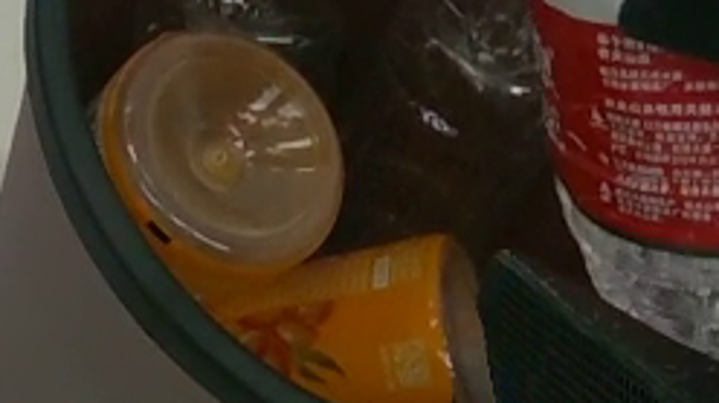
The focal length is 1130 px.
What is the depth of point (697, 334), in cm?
21.5
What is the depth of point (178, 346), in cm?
21.8
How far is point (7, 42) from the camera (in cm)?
51.3
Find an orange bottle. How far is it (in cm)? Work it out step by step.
Pixel: (221, 149)
Opposite edges: (151, 45), (296, 262)
Span in pixels = sqrt((296 - 151)^2 + (262 - 45)^2) = 261 px
Physical span: about 6.0 cm
Distance = focal length * physical span / span in pixels = 1130 * 6.0 / 261 = 26.0 cm
